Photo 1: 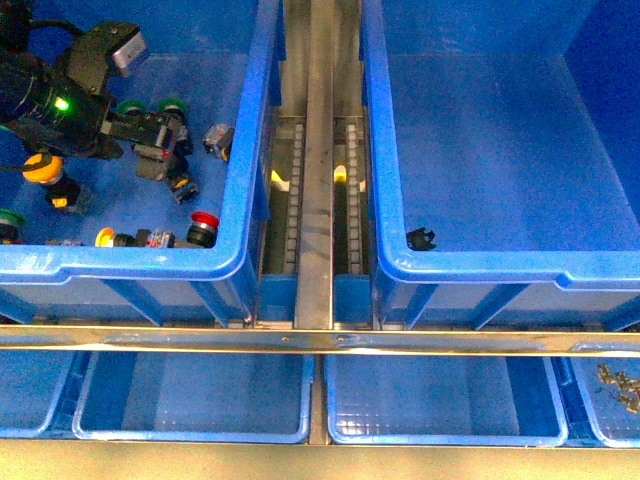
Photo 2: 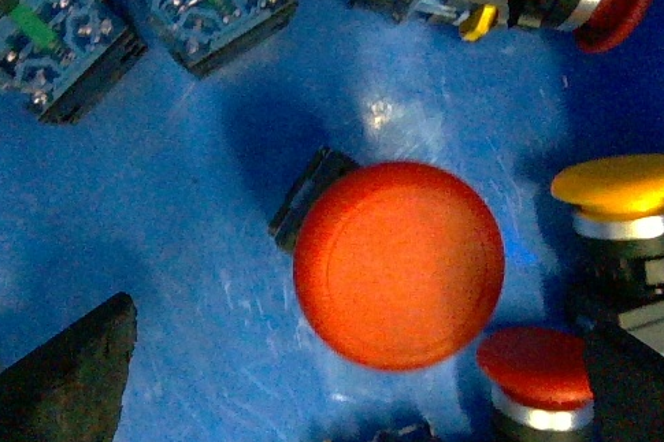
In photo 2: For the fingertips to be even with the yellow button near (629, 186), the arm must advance 51 millimeters.
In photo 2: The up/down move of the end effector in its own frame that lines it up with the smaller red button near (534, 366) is 46 millimeters down.
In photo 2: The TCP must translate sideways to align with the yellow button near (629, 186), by 77 millimeters to the right.
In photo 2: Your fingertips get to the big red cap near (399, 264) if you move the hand 6 millimeters to the right, 14 millimeters up and 2 millimeters back.
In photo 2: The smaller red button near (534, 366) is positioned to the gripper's right.
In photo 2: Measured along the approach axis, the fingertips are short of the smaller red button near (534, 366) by 32 millimeters.
